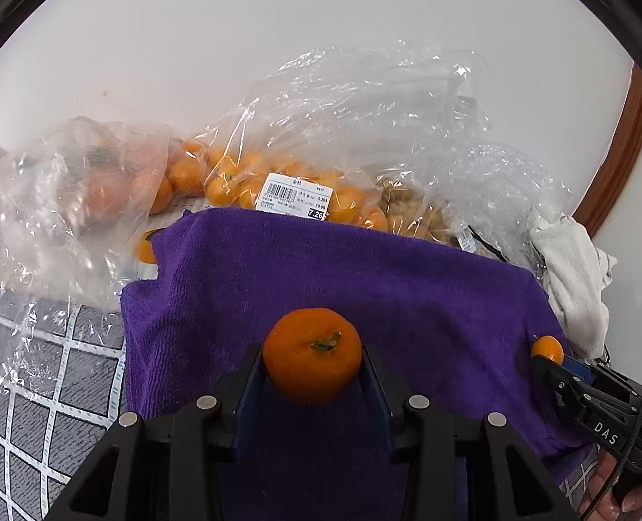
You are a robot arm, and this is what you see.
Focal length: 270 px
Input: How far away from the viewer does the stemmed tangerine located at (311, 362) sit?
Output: ~0.093 meters
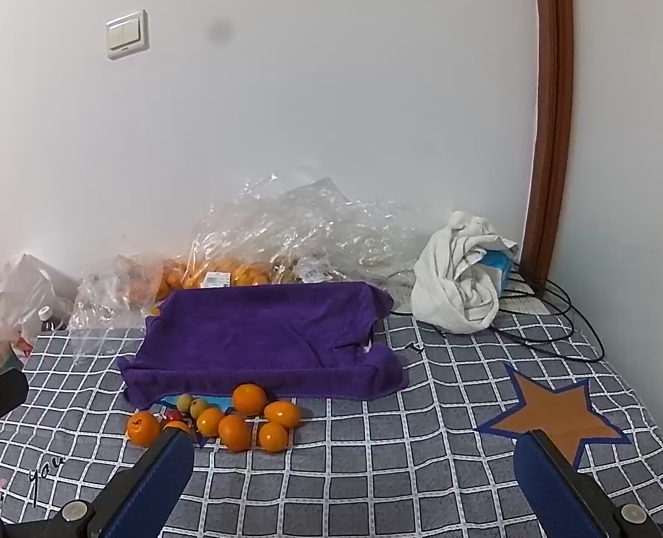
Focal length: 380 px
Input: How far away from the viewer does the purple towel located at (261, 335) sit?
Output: ~0.547 meters
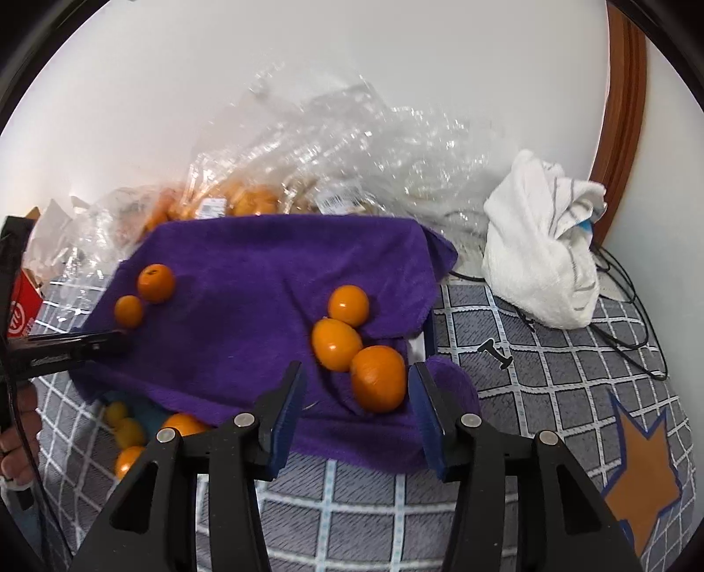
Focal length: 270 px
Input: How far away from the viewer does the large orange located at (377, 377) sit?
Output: ~0.144 meters
